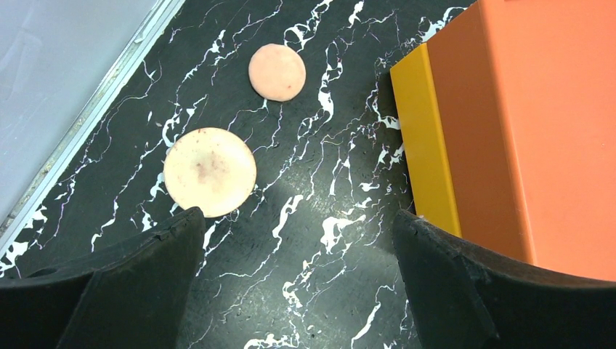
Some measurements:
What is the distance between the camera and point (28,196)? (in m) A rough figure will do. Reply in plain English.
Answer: It's roughly 0.29 m from the lens.
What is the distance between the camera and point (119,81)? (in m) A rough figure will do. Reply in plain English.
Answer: It's roughly 0.31 m from the lens.
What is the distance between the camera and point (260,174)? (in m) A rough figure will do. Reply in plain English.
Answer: It's roughly 0.33 m from the lens.
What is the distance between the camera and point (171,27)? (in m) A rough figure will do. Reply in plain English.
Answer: It's roughly 0.31 m from the lens.
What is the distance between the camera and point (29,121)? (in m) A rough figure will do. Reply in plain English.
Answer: It's roughly 0.27 m from the lens.
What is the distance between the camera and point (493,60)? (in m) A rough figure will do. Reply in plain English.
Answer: It's roughly 0.21 m from the lens.
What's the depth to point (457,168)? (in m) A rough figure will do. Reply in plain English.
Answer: That's 0.27 m.
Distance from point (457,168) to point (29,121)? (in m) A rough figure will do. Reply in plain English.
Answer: 0.37 m or so.
